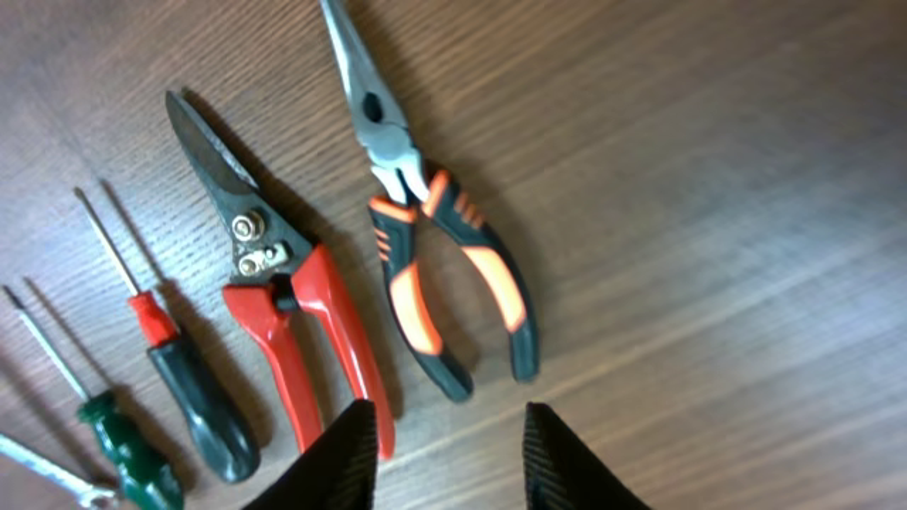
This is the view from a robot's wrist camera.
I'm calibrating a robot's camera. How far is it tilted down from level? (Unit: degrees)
72
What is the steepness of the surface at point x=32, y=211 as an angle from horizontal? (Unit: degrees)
0
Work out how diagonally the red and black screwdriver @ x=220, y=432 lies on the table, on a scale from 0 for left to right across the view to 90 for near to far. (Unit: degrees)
65
